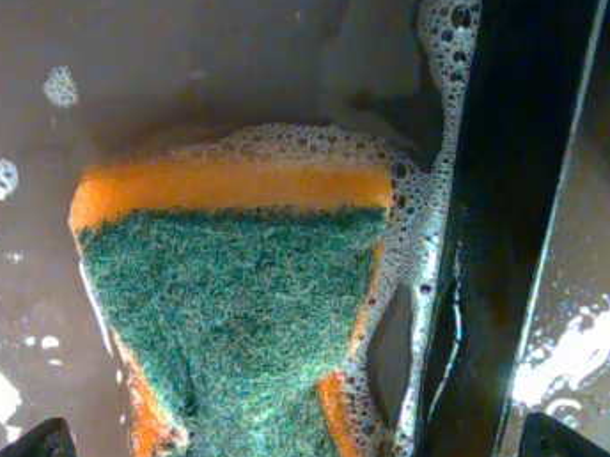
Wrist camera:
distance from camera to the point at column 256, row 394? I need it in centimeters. 11.1 centimeters.
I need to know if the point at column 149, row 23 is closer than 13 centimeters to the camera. Yes.
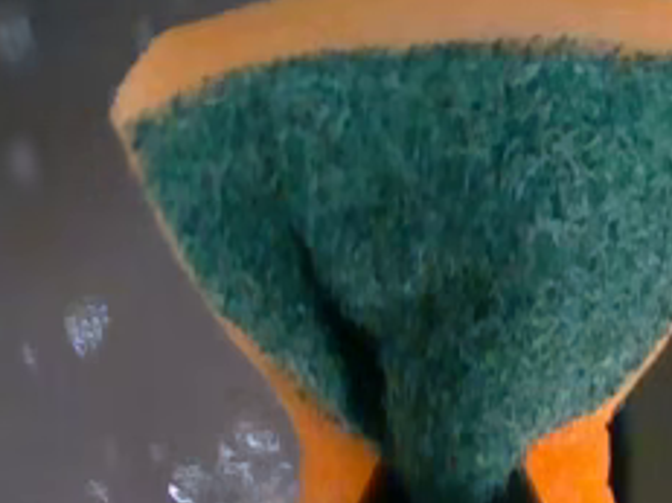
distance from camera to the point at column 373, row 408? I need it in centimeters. 8.2 centimeters.
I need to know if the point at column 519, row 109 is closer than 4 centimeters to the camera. No.
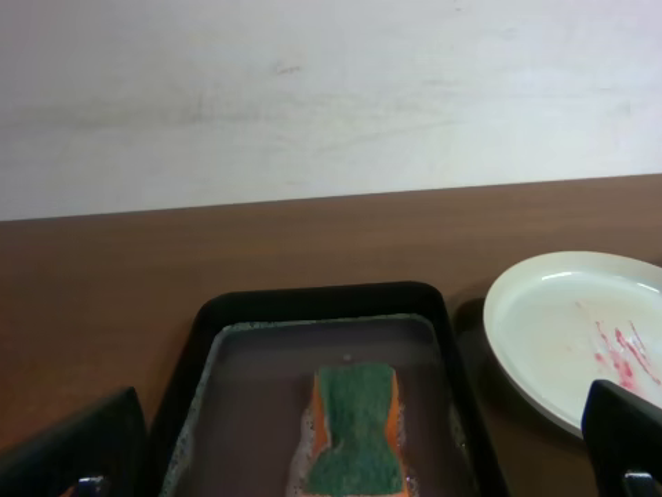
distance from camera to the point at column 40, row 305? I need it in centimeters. 45.1 centimeters.
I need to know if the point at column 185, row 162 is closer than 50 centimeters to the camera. No.
